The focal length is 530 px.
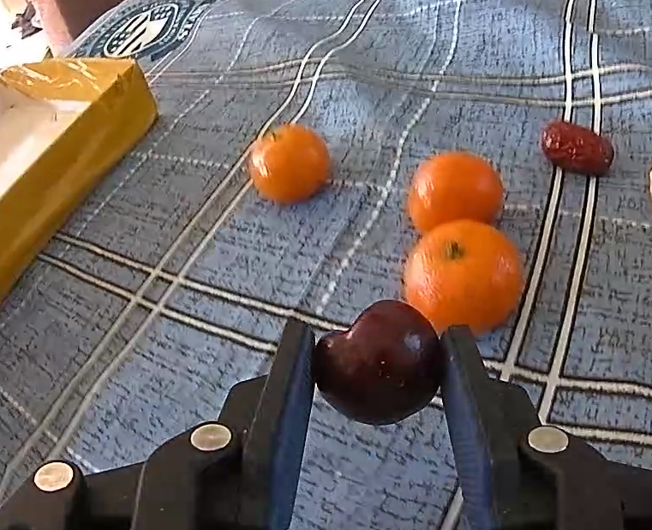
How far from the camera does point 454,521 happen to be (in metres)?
0.130

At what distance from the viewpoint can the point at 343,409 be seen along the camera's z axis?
11.7cm

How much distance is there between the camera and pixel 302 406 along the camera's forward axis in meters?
0.102

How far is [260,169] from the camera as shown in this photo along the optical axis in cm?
22.0

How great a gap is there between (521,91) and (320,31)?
6.08 inches

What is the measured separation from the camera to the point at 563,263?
0.171 m

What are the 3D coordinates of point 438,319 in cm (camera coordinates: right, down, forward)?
(3.3, 1.7, 15.5)

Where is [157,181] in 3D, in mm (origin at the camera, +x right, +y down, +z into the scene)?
(-92, -44, 273)

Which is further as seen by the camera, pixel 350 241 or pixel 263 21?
pixel 263 21

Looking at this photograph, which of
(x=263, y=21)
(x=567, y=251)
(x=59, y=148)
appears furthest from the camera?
(x=263, y=21)

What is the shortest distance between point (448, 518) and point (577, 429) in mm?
45

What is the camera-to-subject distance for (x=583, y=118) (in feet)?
0.698

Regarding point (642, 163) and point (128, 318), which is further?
point (128, 318)

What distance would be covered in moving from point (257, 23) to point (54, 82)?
0.554 feet

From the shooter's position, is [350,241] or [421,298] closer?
[421,298]

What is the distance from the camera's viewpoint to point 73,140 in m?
0.264

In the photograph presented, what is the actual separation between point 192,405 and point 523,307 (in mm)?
118

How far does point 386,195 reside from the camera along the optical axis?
0.219 m

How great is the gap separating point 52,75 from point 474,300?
0.360m

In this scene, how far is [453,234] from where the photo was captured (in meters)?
0.159

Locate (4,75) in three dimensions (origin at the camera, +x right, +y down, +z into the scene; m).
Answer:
(-0.289, -0.156, 0.382)

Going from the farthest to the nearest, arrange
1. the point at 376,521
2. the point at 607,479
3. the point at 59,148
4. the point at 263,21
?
the point at 263,21, the point at 59,148, the point at 376,521, the point at 607,479

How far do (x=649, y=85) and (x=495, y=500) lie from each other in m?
0.204
